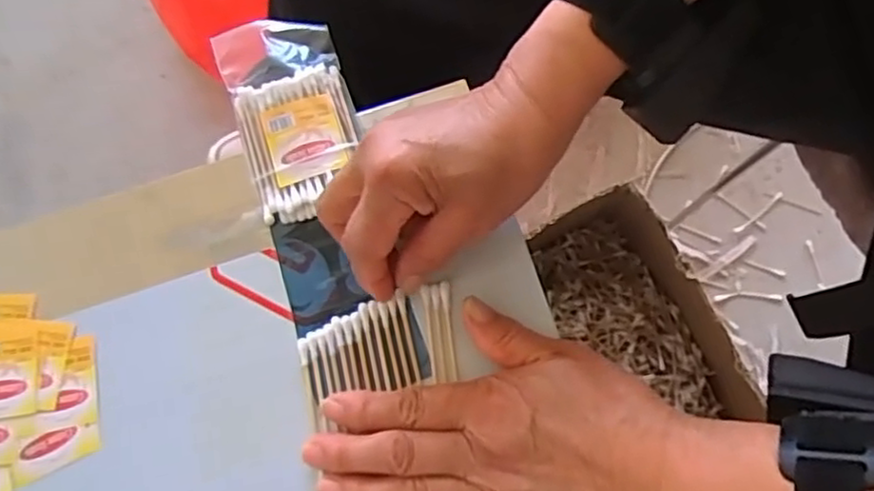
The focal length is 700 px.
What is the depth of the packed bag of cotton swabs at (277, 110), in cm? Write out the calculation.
Endpoints: (249, 22), (311, 218)
True size: about 11.3 cm
Size in pixels = sqrt((311 - 249)^2 + (218 - 22)^2) = 206 px
Distance = focal length * true size / size in pixels = 700 * 11.3 / 206 = 38.4 cm
